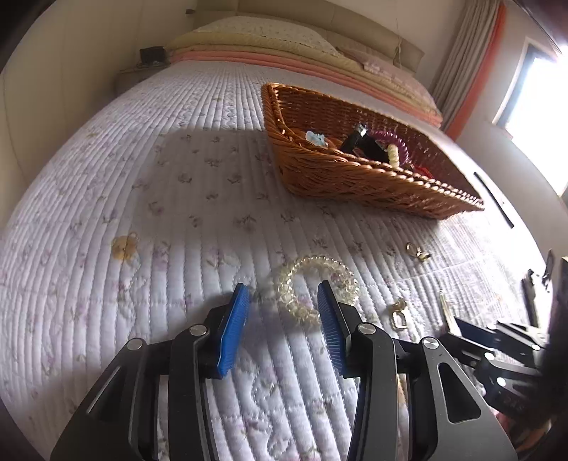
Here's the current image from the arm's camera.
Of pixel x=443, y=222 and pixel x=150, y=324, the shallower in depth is pixel x=150, y=324.
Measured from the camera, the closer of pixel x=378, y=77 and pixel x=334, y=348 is pixel x=334, y=348.
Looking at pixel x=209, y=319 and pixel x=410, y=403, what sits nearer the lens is pixel x=410, y=403.
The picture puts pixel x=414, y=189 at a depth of 6 in.
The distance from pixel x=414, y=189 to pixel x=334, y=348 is 6 in.
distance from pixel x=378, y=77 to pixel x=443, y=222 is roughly 45 in
